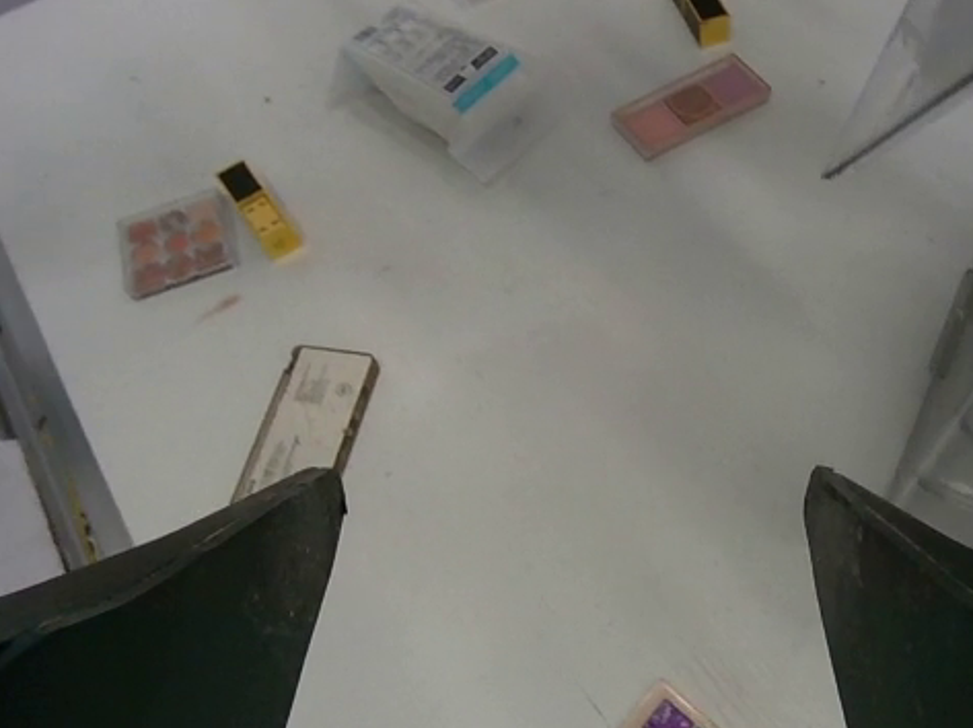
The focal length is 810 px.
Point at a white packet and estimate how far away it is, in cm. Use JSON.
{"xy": [457, 83], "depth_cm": 53.6}
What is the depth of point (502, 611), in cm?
40.8
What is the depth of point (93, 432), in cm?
47.4
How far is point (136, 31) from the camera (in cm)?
65.2
